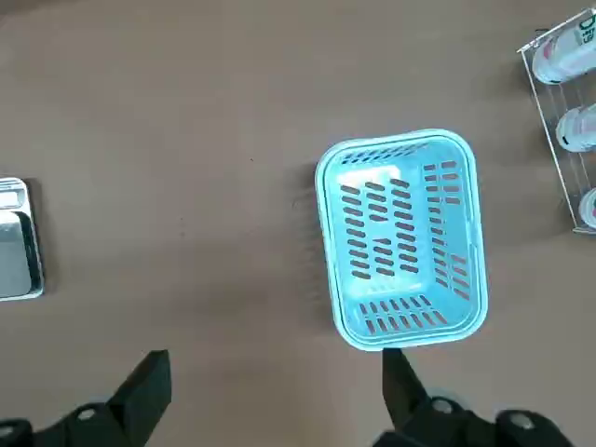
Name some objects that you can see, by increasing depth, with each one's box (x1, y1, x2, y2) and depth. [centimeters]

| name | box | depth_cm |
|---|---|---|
| white bottle | [532, 15, 596, 84] | 48.0 |
| metal wire rack | [518, 7, 596, 235] | 58.4 |
| silver metal tray | [0, 178, 44, 301] | 59.0 |
| light blue plastic basket | [317, 129, 488, 350] | 59.1 |

